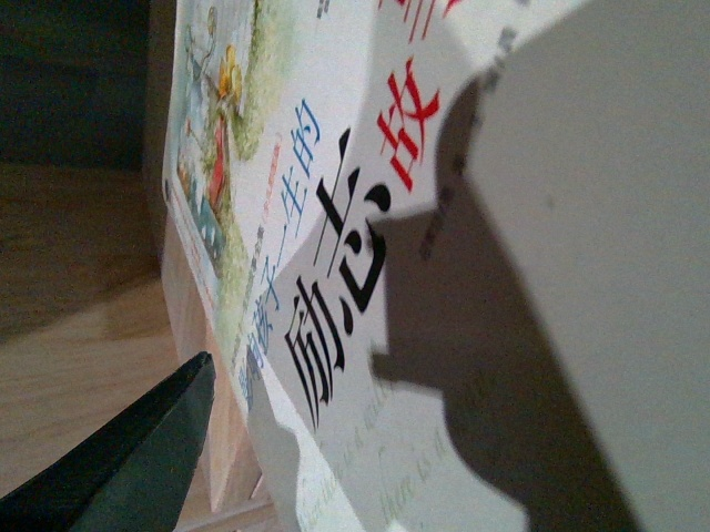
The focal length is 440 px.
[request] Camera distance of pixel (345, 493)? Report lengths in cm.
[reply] 8.4cm.
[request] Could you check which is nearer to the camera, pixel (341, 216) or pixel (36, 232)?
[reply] Pixel (341, 216).
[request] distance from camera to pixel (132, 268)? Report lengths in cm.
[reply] 31.3cm.
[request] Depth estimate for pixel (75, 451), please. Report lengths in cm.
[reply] 6.8cm.
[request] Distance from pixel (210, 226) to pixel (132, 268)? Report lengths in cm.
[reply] 19.7cm.
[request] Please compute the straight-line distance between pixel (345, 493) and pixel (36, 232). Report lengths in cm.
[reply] 32.3cm.
